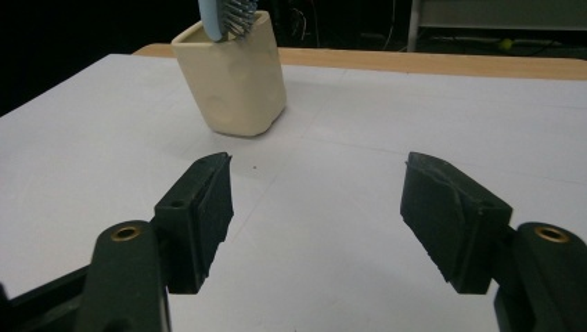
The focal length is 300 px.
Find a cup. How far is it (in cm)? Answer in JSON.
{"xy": [233, 78], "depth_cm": 27.3}
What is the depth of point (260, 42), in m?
0.280
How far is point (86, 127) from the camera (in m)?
0.416
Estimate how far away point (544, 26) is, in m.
1.264
